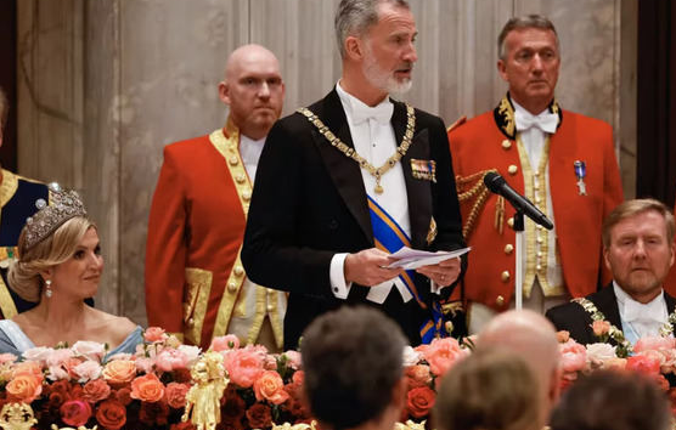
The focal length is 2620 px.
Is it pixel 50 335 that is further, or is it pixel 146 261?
pixel 146 261

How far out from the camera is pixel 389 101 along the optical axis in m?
7.22

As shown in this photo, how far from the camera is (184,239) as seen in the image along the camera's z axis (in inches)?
384

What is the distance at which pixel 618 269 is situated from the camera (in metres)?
8.21

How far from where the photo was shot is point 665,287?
951cm

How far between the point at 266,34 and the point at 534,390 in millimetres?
7198

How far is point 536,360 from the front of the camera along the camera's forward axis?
3.89m

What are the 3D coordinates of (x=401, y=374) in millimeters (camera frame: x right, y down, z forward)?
(97, 243, 3981)

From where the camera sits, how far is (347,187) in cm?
689

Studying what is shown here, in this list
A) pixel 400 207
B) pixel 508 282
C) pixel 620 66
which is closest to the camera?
pixel 400 207

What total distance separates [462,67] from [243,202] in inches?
55.6

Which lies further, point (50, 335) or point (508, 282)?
point (508, 282)

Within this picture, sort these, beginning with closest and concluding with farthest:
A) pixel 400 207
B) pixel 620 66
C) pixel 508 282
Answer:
pixel 400 207 < pixel 508 282 < pixel 620 66

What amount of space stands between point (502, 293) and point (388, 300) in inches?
102

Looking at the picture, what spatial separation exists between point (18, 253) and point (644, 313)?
193 centimetres

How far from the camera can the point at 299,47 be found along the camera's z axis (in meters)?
10.6

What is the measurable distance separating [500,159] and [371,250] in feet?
11.0

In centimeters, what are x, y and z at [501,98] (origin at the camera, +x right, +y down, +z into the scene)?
(66, -47, 1062)

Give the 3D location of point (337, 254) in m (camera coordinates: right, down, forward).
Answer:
(0.00, 0.10, 6.61)

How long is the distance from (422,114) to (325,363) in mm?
3476

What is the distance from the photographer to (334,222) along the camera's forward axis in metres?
6.89

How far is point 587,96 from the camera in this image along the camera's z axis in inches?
422
